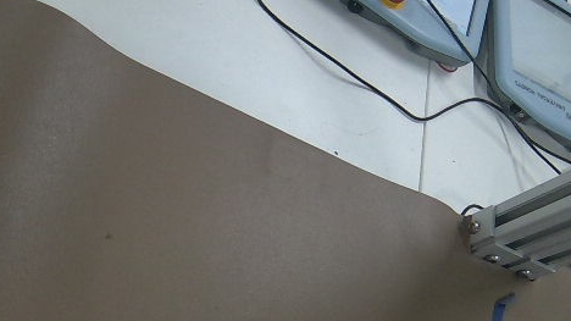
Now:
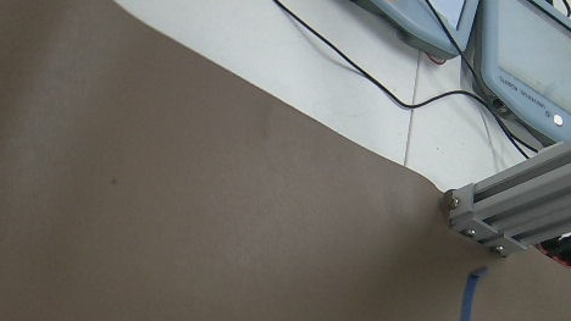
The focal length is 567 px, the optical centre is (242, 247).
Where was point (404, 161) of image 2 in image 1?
[419, 181]
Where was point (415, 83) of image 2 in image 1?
[426, 94]
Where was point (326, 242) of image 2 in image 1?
[339, 281]
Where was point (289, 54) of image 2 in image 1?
[292, 74]
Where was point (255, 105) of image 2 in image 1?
[256, 140]
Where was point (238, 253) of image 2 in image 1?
[244, 302]
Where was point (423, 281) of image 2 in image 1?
[446, 314]
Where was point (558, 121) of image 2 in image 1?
out of view
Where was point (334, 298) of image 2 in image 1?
out of view
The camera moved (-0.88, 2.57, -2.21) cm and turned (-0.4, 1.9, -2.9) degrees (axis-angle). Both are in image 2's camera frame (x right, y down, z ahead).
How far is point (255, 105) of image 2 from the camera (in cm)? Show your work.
Match in image 1: (256, 140)
Lens distortion: small
Without the rotation = (256, 140) rotated by (0.4, -1.9, 2.9) degrees = (243, 136)
Shift in y = 136 - 105 = 31 px
Pixels from centre = 136 - 247 = -111 px
Depth = (focal length · move down - pixels from centre · move ahead) / shift = (567 · 2.57 - (-111) · (-2.21)) / 31 = (1457.19 - 245.31) / 31 = 1211.88 / 31 = 39.1 cm
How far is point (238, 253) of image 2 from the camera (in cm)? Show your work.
Match in image 1: (244, 302)
Lens distortion: small
Without the rotation = (244, 302) rotated by (0.4, -1.9, 2.9) degrees = (223, 298)
Shift in y = 298 - 253 = 45 px
Pixels from centre = 298 - 247 = 51 px
Depth = (focal length · move down - pixels from centre · move ahead) / shift = (567 · 2.57 - 51 · (-2.21)) / 45 = (1457.19 - (-112.71)) / 45 = 1569.9 / 45 = 34.9 cm
